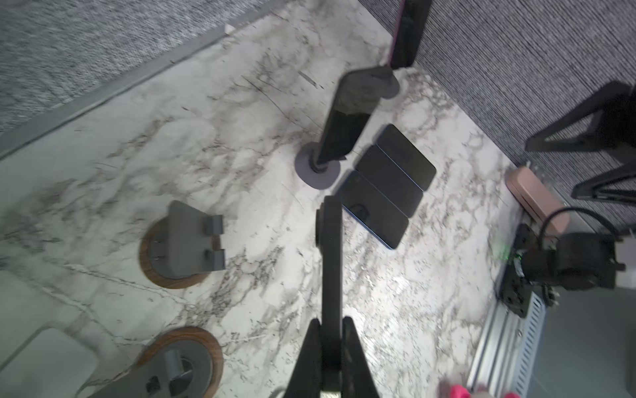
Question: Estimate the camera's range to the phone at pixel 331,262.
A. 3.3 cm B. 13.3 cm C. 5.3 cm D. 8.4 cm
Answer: D.

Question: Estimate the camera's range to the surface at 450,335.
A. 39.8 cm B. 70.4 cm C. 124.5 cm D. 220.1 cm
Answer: A.

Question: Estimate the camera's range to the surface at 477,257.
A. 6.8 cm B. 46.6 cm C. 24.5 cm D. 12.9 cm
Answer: B.

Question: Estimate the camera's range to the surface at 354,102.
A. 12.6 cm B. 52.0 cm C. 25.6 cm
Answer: C.

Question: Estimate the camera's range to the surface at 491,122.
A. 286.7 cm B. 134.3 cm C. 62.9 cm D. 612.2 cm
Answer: C.

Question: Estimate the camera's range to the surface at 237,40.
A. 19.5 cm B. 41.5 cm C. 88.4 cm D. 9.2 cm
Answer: B.

